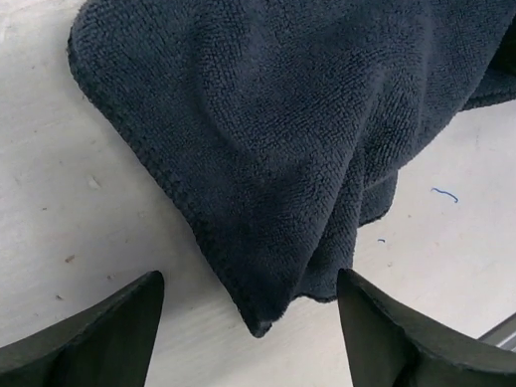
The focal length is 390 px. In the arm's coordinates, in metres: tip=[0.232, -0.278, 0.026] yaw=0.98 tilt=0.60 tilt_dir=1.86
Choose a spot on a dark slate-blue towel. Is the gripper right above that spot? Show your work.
Dark slate-blue towel: pixel (272, 94)
Spot straight below the gripper: (250, 275)
Offset right in the picture ≈ 0.009 m
Offset up in the picture ≈ 0.066 m
Picture right, in the arm's axes = (cos(yaw), sin(yaw)) = (cos(0.98), sin(0.98)) = (0.557, 0.830)
Picture up, in the arm's axes = (-sin(yaw), cos(yaw)) = (-0.830, 0.557)
Move = offset right × picture right + offset up × picture up = 0.009 × (0.557, 0.830) + 0.066 × (-0.830, 0.557) = (-0.050, 0.044) m
New position = tip + move = (0.232, -0.278) + (-0.050, 0.044) = (0.182, -0.234) m
Length of the move = √((-0.050)² + 0.044²) = 0.067 m
Lined up (within 0.02 m)? 0.067 ≥ 0.02, so no
